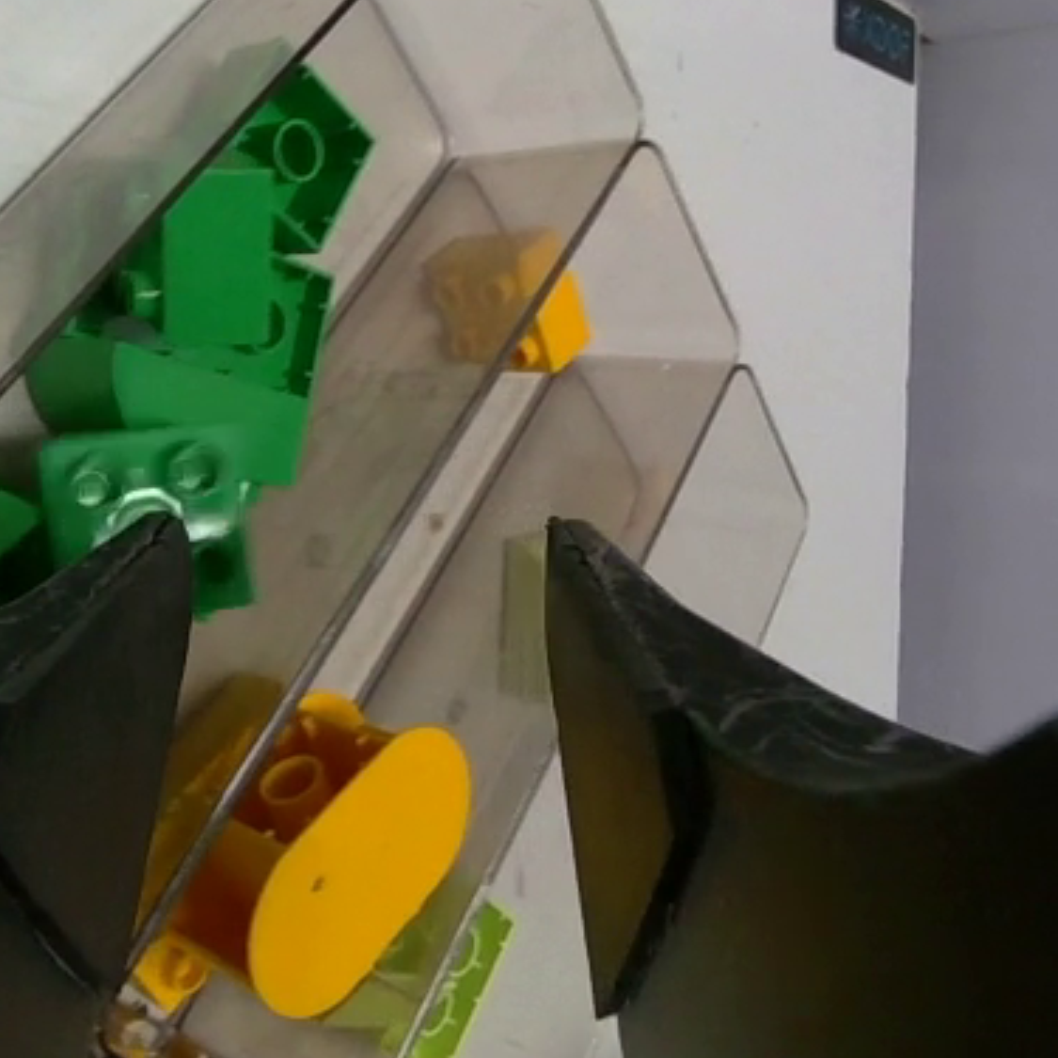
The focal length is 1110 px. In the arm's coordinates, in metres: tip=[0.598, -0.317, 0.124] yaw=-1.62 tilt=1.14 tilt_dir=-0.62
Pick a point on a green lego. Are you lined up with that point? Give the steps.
Green lego: pixel (117, 478)
Going straight down, the gripper lands at: (38, 503)
Offset right in the image ≈ -0.003 m
Offset up in the image ≈ 0.006 m
Image right, in the arm's axes = (cos(yaw), sin(yaw)) = (cos(-1.62), sin(-1.62)) = (-0.049, -0.999)
Image up, in the arm's axes = (-sin(yaw), cos(yaw)) = (0.999, -0.049)
Move = offset right × image right + offset up × image up = -0.003 × (-0.049, -0.999) + 0.006 × (0.999, -0.049) = (0.006, 0.003) m
Target = tip + move = (0.598, -0.317) + (0.006, 0.003) = (0.604, -0.314) m
Length of the move = √(0.006² + 0.003²) = 0.007 m
Lined up (within 0.02 m)? 0.007 < 0.02, so yes
